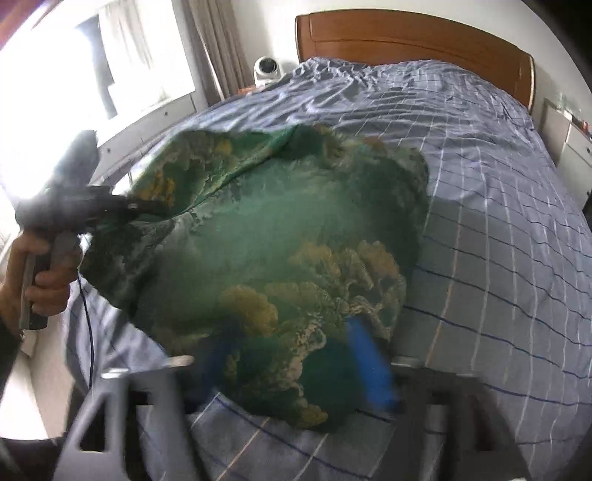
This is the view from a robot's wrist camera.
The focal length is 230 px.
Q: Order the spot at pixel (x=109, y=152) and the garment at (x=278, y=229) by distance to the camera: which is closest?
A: the garment at (x=278, y=229)
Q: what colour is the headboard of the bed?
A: brown
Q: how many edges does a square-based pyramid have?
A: eight
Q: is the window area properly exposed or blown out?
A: blown out, very bright
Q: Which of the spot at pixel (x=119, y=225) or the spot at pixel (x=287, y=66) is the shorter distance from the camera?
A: the spot at pixel (x=119, y=225)
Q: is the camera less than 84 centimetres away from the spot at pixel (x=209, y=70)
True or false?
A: false
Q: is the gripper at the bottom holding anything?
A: no, its fingers are open and nothing looks gripped between them.
